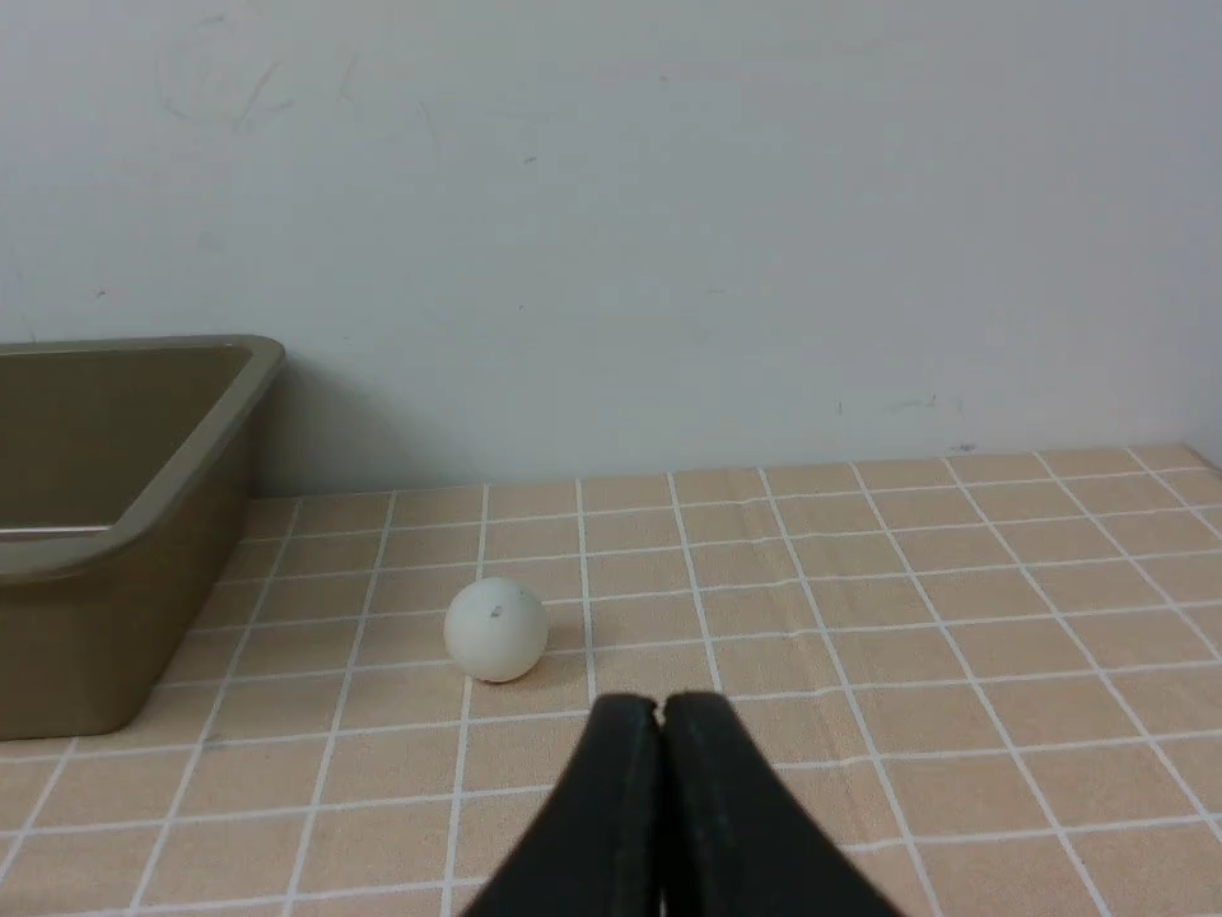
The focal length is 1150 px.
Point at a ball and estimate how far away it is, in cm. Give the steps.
Location: (493, 615)
Opposite edges: (496, 578), (496, 682)
Apparent size = 682 − 578 = 104 px
Real size ≈ 3.8 cm
Depth = focal length × real size ÷ apparent size = 1150 × 3.8 ÷ 104 = 42.0 cm
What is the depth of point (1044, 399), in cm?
59.9
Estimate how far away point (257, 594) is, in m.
0.514
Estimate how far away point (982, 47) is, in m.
0.521
